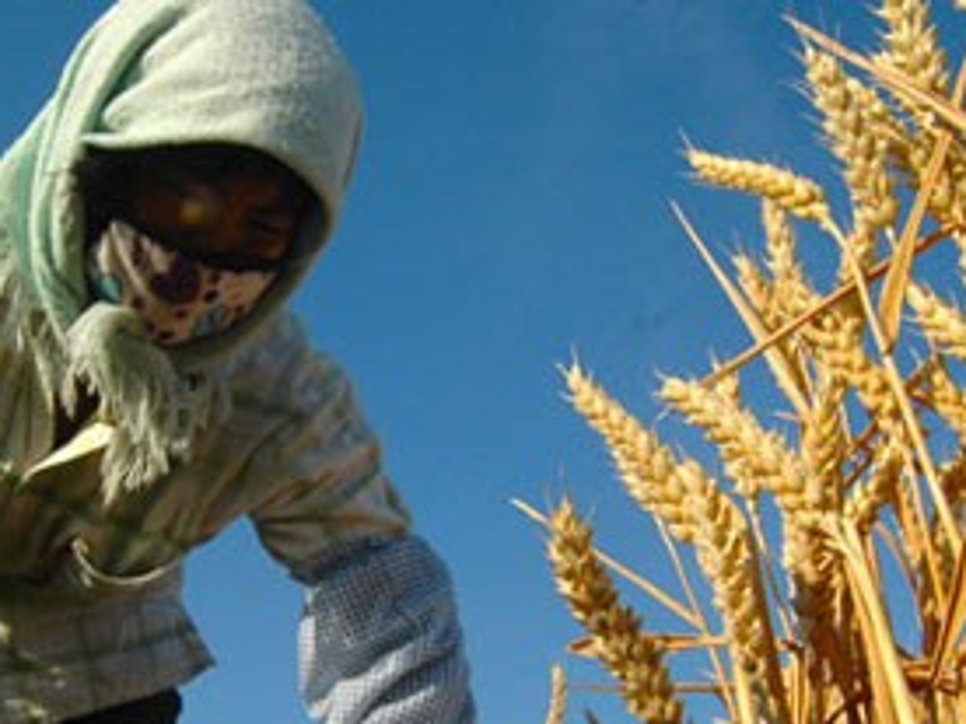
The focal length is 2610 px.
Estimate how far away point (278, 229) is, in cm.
222.7
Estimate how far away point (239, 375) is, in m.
2.352
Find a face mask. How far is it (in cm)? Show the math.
Position in the image: (173, 285)
Opposite edges: (89, 260), (250, 309)
Size in pixels = sqrt((250 - 89)^2 + (309 - 260)^2) = 168 px
Physical size: about 14.4 cm
Distance from the camera = focal length * physical size / size in pixels = 2610 * 14.4 / 168 = 223.7 cm
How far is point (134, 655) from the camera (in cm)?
240.0
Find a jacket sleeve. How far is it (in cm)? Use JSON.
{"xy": [365, 648], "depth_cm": 230.1}
